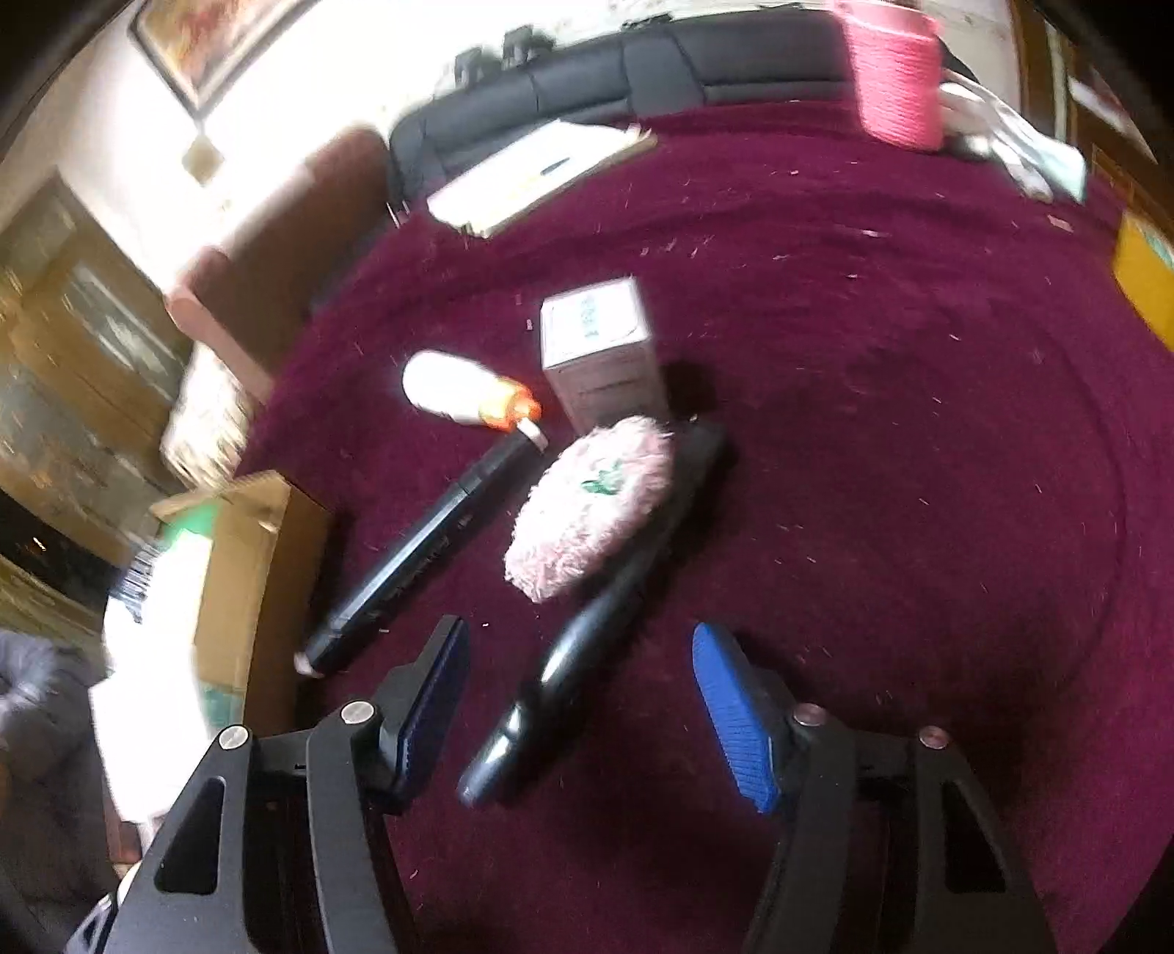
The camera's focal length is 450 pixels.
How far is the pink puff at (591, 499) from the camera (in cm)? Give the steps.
Actual span ~ 6.0 cm
Edge pixels: (513, 584), (660, 425)
Apparent span = sqrt((660 - 513)**2 + (584 - 425)**2) = 217 px
Distance from the camera = focal length * actual span / apparent span = 450 * 6.0 / 217 = 12.4 cm
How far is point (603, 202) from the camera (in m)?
0.271
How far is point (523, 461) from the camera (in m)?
0.171
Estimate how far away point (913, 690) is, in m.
0.094
